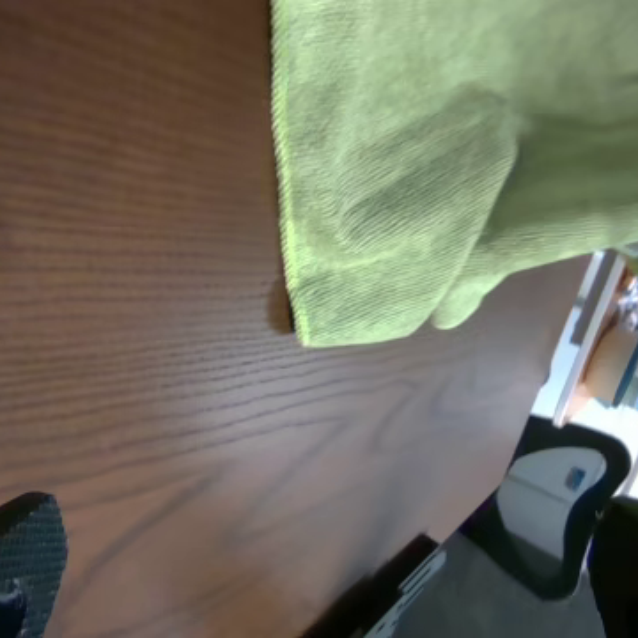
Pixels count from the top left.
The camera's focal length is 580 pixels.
Operator: What's the z-distance of the cloth at (516, 133) from the camera in m?
Robot: approx. 0.303 metres
Operator: distance left right from fingers to the cloth at (516, 133) in m?
Robot: 0.103 metres to the right
